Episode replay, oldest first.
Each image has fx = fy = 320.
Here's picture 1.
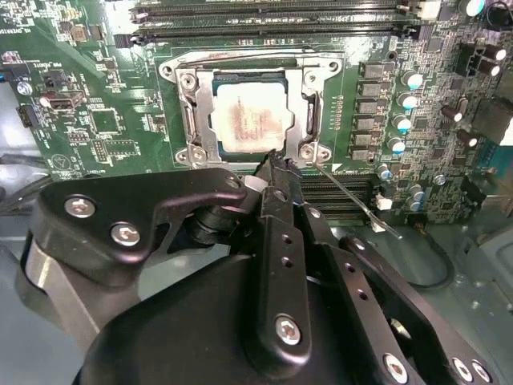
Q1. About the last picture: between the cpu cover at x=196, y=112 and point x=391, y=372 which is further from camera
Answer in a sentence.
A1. Of the cpu cover at x=196, y=112 and point x=391, y=372, the camera is farther from the cpu cover at x=196, y=112.

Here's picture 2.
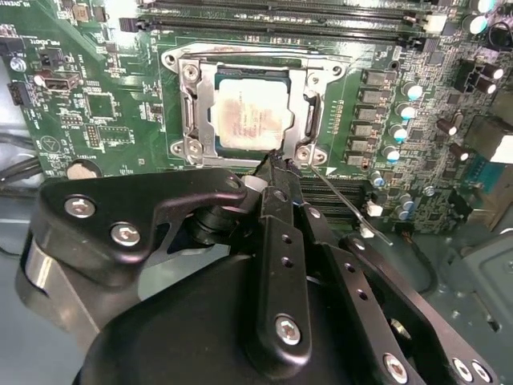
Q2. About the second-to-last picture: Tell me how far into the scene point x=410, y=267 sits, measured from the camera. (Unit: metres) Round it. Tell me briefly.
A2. Along the camera's viewing axis, point x=410, y=267 is 0.21 meters out.

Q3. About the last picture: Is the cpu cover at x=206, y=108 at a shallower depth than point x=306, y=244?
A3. No.

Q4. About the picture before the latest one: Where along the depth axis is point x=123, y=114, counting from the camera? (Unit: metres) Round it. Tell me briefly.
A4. Point x=123, y=114 lies at roughly 0.20 meters from the camera.

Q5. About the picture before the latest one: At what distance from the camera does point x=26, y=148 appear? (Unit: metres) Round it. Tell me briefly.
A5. The depth of point x=26, y=148 is 0.23 meters.

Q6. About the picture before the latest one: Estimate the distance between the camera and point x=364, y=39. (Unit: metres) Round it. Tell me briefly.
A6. Point x=364, y=39 lies at roughly 0.17 meters from the camera.

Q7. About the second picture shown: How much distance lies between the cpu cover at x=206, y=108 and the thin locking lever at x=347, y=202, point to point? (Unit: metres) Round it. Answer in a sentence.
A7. Measured point to point, the cpu cover at x=206, y=108 and the thin locking lever at x=347, y=202 are 0.11 meters apart.

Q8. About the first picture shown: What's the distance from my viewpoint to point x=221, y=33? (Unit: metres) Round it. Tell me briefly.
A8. Along the camera's viewing axis, point x=221, y=33 is 0.17 meters out.

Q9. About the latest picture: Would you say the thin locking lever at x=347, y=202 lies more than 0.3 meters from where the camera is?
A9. No.

